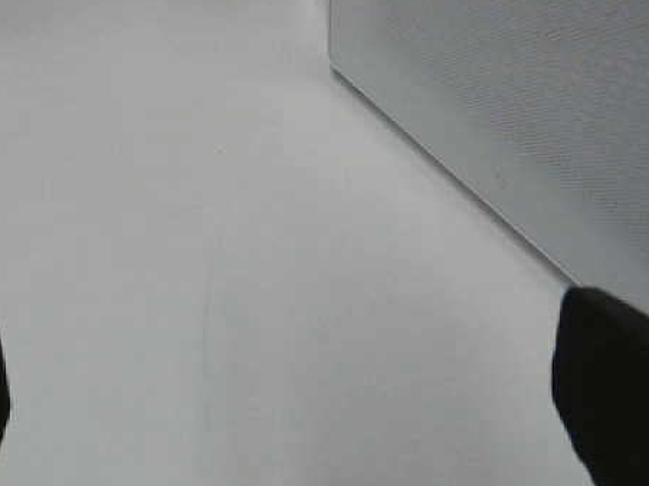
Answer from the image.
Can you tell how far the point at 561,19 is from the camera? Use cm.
I'd estimate 32.3 centimetres.
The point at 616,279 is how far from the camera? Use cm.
It's roughly 37.4 centimetres from the lens.
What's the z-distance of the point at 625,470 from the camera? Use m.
0.108 metres from the camera.
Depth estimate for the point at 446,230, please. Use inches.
17.8 inches or so.
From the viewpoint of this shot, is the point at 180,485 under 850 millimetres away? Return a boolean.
true
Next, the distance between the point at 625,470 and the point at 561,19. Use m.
The distance is about 0.261 metres.
